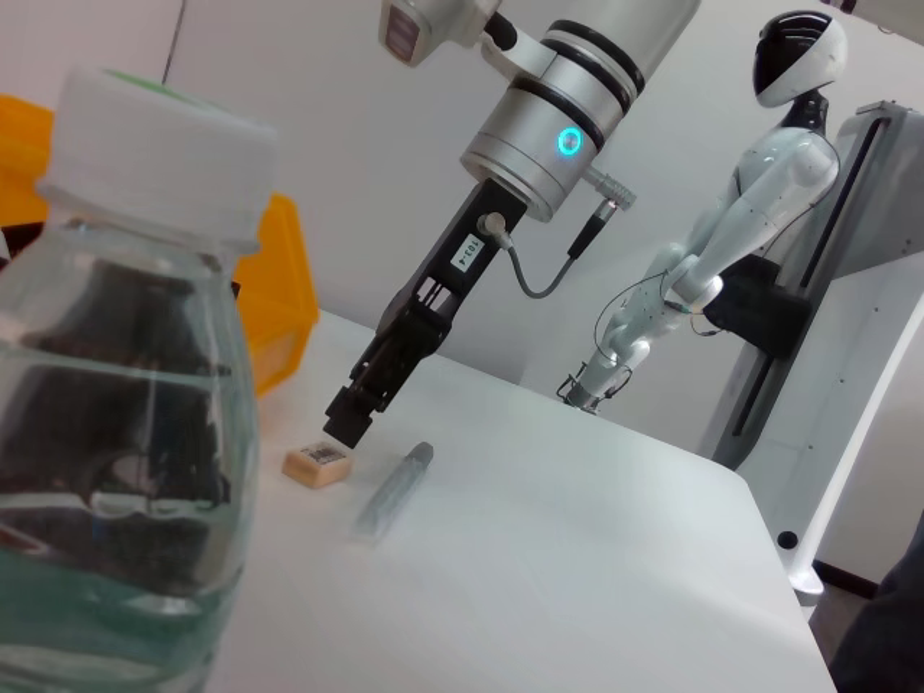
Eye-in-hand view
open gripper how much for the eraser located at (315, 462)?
Approximately 3.4 centimeters.
